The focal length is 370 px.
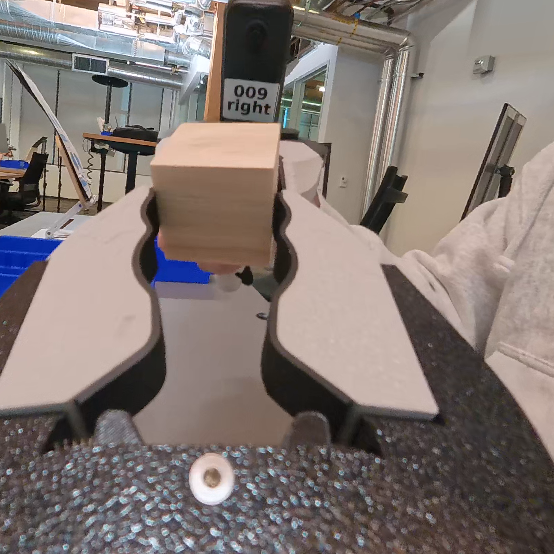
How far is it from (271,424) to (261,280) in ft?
1.73

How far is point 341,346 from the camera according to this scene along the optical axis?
7.7 cm

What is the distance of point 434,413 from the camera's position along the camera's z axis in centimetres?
7.0

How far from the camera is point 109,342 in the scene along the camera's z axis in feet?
0.23

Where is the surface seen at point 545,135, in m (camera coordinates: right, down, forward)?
(1.747, -0.971, 2.723)

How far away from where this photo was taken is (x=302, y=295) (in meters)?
0.09

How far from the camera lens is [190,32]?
13.174 ft

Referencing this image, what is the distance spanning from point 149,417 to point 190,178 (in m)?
0.33

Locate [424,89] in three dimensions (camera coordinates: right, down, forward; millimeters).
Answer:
(1391, -1848, 3695)

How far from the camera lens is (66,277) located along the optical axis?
0.263ft

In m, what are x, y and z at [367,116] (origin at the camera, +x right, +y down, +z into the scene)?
(0.974, -1.824, 4.203)

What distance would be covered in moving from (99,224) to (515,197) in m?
0.42

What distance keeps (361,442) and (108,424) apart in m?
0.04

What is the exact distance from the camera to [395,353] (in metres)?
0.08

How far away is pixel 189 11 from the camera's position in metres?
3.54

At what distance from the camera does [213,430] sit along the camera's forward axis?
37.6 cm
